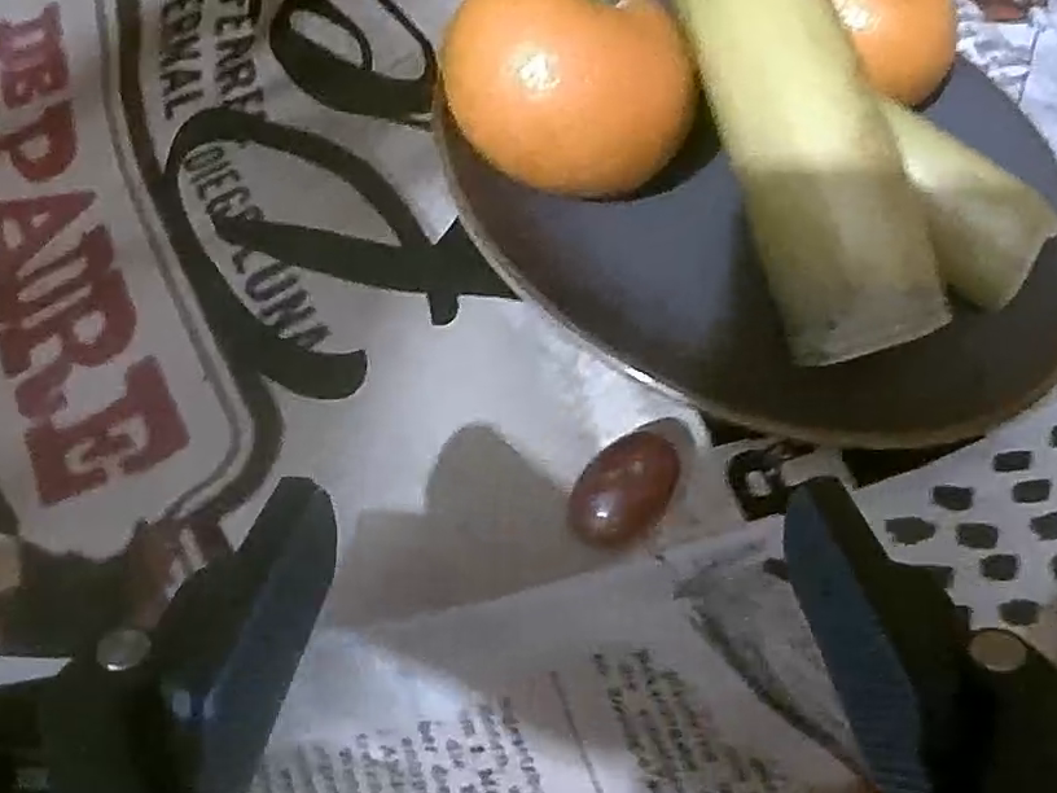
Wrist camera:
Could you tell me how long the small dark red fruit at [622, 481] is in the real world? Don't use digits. One inch.
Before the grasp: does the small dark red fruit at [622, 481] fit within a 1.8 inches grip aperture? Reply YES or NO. YES.
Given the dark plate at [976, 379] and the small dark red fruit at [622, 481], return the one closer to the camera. The small dark red fruit.
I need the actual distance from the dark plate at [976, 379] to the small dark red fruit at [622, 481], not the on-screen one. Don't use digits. Four inches.
